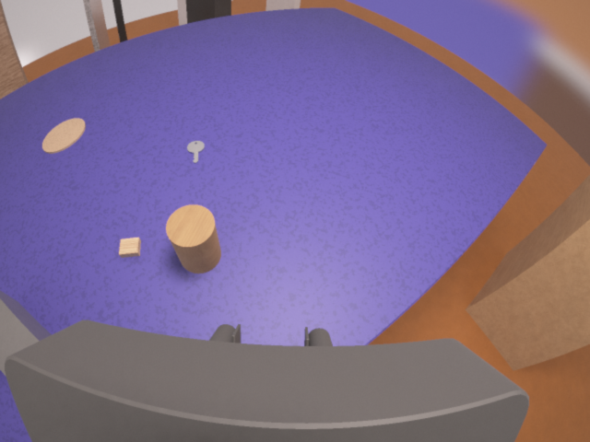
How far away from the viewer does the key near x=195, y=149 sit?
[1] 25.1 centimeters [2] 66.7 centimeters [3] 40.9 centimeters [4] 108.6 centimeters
[3] 40.9 centimeters
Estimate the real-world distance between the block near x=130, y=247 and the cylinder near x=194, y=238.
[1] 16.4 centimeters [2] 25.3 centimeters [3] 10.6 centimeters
[3] 10.6 centimeters
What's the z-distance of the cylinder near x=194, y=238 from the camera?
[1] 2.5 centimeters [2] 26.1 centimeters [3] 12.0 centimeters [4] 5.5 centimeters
[2] 26.1 centimeters
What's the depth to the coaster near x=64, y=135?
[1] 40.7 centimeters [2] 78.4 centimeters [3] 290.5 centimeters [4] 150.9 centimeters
[1] 40.7 centimeters
